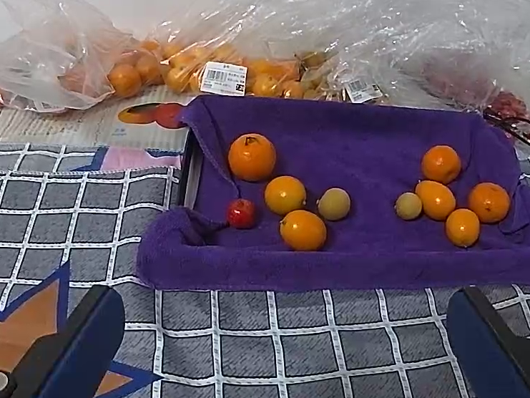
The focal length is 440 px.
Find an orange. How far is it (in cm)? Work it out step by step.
Position in the image: (251, 156)
Endpoints: (227, 157), (276, 157)
Span in pixels = 276 - 227 = 49 px
True span ≈ 4.3 cm
Depth = focal length × true span / span in pixels = 440 × 4.3 / 49 = 38.6 cm
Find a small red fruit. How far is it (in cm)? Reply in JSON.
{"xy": [239, 215], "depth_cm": 35.2}
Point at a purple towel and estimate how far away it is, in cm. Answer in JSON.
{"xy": [366, 149], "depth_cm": 45.8}
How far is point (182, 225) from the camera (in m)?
0.31
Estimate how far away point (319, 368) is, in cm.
27.9
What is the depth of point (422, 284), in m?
0.33
